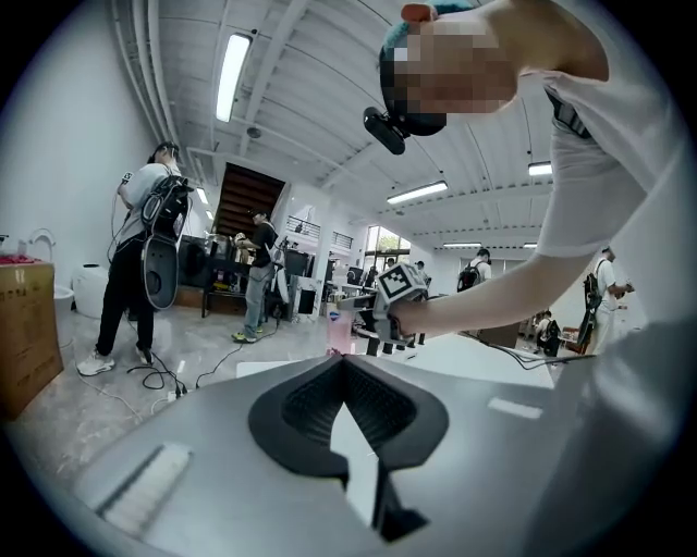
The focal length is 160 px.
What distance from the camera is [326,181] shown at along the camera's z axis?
3103 millimetres

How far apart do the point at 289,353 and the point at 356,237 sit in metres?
4.310

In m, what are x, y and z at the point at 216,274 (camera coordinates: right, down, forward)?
(-2.710, -0.040, 2.875)

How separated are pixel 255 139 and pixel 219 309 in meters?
2.921

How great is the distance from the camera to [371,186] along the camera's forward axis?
3.229 meters

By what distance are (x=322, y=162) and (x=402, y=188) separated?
1.689m

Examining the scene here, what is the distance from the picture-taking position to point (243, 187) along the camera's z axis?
9.979 feet

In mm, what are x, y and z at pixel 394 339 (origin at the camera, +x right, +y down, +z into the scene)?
(101, 134, 324)

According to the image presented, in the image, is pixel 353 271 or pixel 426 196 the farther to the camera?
pixel 353 271

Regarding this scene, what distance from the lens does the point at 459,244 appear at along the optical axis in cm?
459.2

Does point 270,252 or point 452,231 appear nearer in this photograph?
point 270,252

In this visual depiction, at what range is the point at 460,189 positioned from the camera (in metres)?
2.608

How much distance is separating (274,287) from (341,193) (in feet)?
8.569

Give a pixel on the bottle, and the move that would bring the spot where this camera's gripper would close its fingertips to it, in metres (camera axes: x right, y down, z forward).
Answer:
[340, 333], offset (-0.024, 0.086, 0.278)

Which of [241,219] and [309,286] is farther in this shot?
[241,219]

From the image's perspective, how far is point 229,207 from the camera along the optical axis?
321.7 cm

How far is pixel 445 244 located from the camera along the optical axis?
15.932 ft

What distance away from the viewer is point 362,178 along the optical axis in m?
2.909
